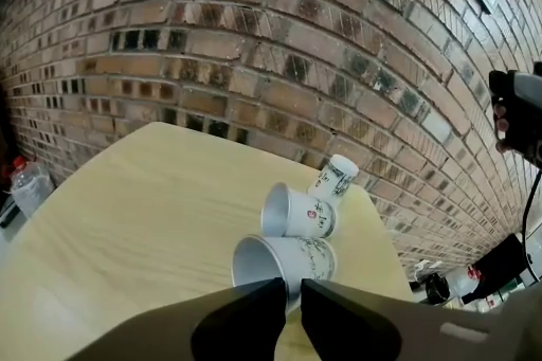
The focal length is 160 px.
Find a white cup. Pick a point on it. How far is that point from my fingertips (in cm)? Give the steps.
Where the fingertips would meet: at (301, 276), depth ≈ 11.0 cm
White cup: at (291, 213), depth ≈ 16.5 cm
Ahead = object depth - fingertip depth = 16.5 - 11.0 = 5.5 cm
Right of the fingertips ≈ -0.7 cm
Down from the fingertips ≈ -4.3 cm
Total distance = sqrt(ahead^2 + right^2 + down^2) = sqrt(5.5^2 + (-0.7)^2 + (-4.3)^2) = 7.0 cm
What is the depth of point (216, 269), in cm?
15.6
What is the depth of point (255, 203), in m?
0.247
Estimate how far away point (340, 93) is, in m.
0.292
